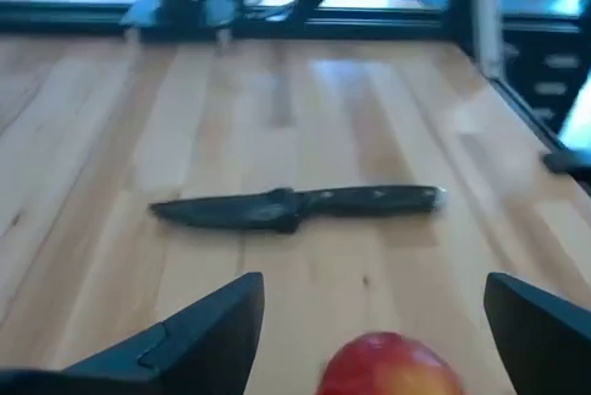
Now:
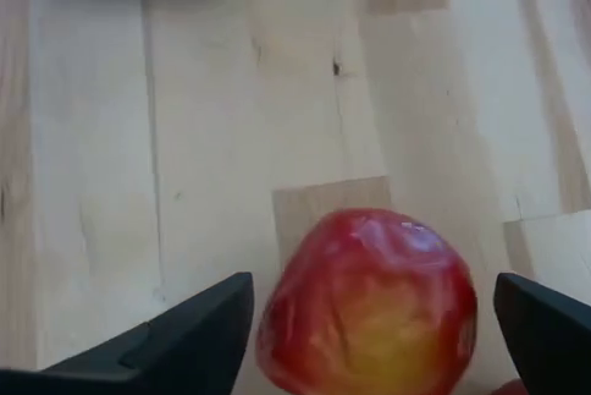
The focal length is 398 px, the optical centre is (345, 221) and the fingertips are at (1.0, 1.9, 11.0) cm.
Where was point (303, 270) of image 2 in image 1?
[342, 369]
